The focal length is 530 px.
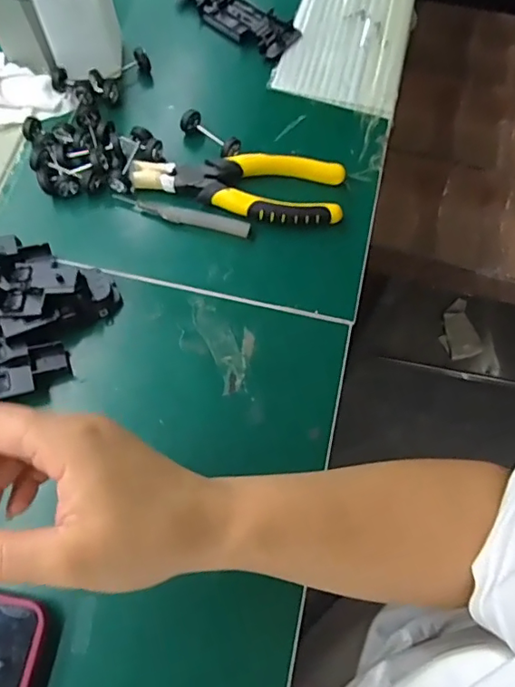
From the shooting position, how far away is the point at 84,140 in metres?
0.426

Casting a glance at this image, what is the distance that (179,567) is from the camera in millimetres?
232

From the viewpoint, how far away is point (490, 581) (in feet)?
0.879

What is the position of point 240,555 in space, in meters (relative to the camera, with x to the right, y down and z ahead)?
(-0.008, 0.100, 0.250)

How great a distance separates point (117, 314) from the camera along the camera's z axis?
0.390 meters

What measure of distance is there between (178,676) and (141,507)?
0.550 feet

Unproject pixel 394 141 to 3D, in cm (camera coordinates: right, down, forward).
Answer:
(19.6, -28.8, 75.3)

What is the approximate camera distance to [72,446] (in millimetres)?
223

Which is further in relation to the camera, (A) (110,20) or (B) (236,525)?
(A) (110,20)

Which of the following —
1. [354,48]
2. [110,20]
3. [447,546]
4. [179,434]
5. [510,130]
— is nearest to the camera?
[447,546]

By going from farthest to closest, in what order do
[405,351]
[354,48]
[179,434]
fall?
[405,351], [354,48], [179,434]

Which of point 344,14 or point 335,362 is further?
point 344,14

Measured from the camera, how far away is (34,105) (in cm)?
44.6

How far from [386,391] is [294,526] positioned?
33.00 inches

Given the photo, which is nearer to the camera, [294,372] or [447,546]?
[447,546]

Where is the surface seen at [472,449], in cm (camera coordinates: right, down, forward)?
(43.5, 21.3, 106.4)

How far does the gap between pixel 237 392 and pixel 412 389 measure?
0.750 metres

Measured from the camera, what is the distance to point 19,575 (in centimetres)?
20.9

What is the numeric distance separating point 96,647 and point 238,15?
0.523 metres

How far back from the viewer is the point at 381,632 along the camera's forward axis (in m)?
0.383

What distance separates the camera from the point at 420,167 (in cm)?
71.7

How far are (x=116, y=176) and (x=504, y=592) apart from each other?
1.237ft

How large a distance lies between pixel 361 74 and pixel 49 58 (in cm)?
27.0
